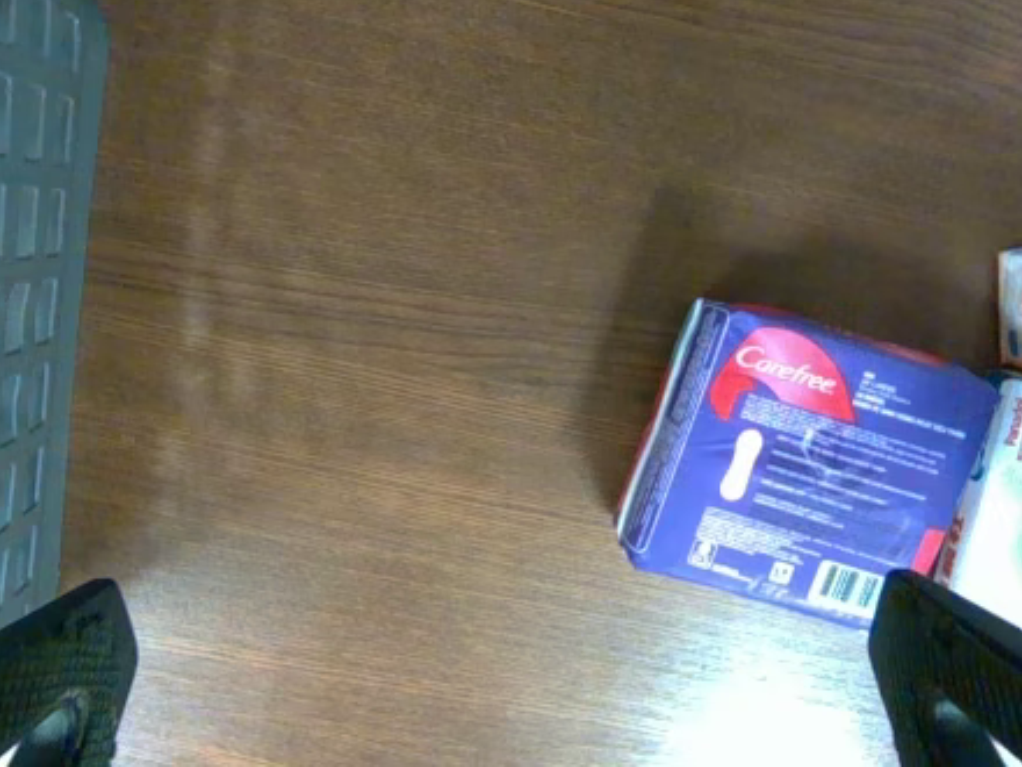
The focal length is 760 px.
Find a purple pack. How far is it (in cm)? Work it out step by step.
Location: (818, 428)
Opposite edges: (653, 422), (953, 512)
Size in the image = sqrt((953 - 653)**2 + (512 - 422)**2) = 313 px
Physical size ~ 12.7 cm
Depth = focal length * physical size / size in the image = 760 * 12.7 / 313 = 30.8 cm
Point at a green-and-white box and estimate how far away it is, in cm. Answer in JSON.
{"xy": [1020, 535], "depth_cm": 34.4}
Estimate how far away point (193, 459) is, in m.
0.367
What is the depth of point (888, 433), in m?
0.303
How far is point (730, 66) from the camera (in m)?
0.340
